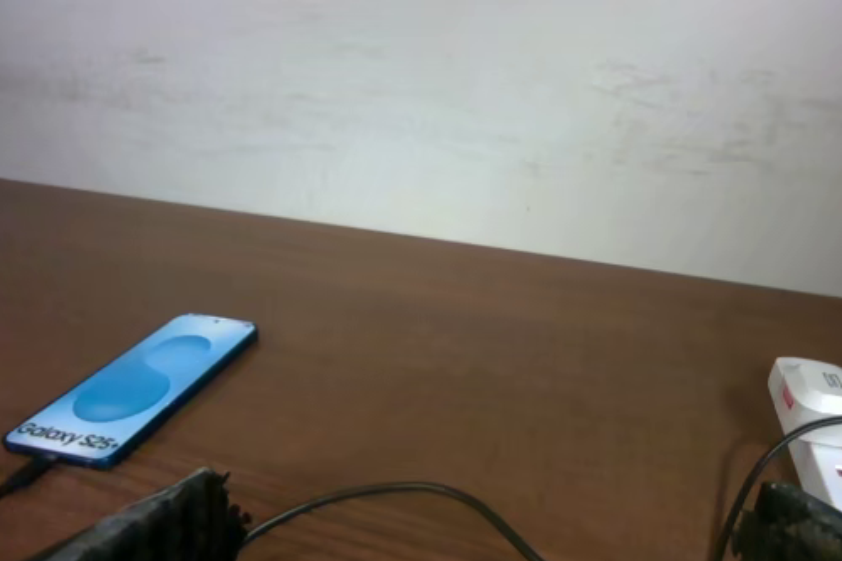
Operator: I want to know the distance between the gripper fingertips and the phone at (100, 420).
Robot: 13.6in
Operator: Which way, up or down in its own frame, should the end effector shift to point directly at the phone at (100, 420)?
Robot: down
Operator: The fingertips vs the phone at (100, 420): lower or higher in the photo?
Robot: lower
